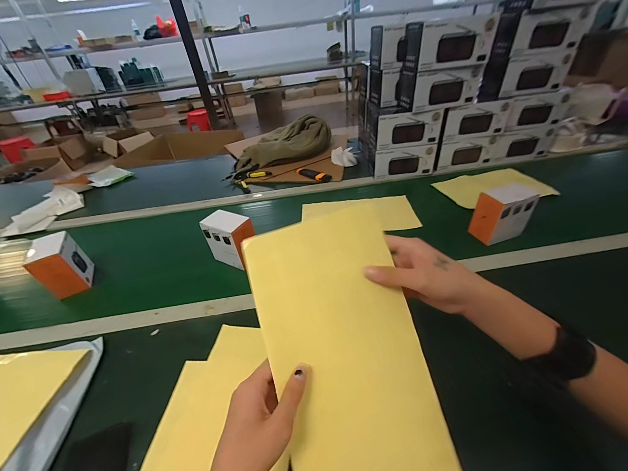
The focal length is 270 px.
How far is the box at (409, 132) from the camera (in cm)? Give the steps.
Edge pixels: (365, 128), (441, 128)
Actual size ~ 24.0 cm
Size in pixels = 441 - 365 = 76 px
Distance = focal length * actual size / size in pixels = 270 * 24.0 / 76 = 85.3 cm
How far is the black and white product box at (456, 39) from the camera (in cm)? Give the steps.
Edge pixels: (406, 48), (494, 37)
Actual size ~ 24.0 cm
Size in pixels = sqrt((494 - 406)**2 + (48 - 37)**2) = 89 px
Distance = focal length * actual size / size in pixels = 270 * 24.0 / 89 = 72.8 cm
